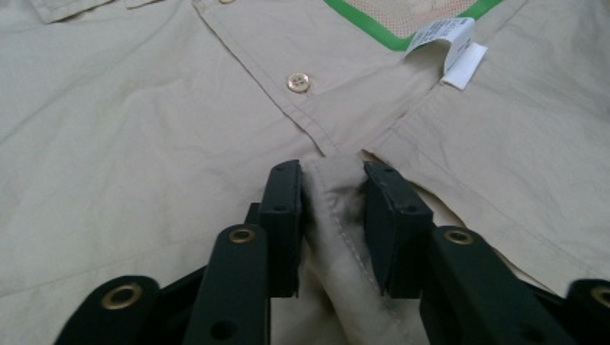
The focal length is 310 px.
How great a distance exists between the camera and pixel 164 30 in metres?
0.163

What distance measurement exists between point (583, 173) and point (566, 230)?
1.10 inches

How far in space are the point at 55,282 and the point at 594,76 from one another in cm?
23.7

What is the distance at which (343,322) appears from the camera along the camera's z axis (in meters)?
0.083

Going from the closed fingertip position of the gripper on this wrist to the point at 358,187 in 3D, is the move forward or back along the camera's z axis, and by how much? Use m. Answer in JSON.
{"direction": "back", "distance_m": 0.019}

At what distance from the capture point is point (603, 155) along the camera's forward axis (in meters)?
0.123

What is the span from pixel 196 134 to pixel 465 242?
0.357 ft

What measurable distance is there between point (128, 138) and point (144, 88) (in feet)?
0.092

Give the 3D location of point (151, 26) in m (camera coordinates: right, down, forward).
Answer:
(-0.082, -0.078, 0.165)

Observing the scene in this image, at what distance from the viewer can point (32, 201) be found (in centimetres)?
11.8

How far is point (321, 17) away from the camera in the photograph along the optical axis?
168 millimetres

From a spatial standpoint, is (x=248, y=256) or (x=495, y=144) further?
(x=495, y=144)

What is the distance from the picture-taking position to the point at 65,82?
0.147 m

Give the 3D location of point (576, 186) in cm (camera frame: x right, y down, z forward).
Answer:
(10.2, 0.5, 11.7)

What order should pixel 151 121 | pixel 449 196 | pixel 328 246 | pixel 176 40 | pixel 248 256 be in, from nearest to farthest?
1. pixel 248 256
2. pixel 328 246
3. pixel 449 196
4. pixel 151 121
5. pixel 176 40

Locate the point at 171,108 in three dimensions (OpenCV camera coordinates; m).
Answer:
(-0.060, -0.029, 0.139)

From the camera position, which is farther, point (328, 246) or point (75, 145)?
point (75, 145)

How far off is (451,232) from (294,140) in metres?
0.075

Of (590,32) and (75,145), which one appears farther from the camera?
(590,32)

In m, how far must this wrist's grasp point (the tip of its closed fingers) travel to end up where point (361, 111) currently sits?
0.043

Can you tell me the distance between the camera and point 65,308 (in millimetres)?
100

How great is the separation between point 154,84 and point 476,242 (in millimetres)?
145

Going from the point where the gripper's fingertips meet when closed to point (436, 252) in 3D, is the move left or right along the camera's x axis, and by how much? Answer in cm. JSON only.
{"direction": "right", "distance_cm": 1.8}

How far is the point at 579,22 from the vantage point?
0.157m

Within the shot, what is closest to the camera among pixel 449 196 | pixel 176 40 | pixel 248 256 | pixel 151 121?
pixel 248 256

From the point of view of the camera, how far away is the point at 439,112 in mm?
132

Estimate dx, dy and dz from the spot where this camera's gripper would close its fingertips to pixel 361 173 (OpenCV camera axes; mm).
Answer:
(8, -7, -17)
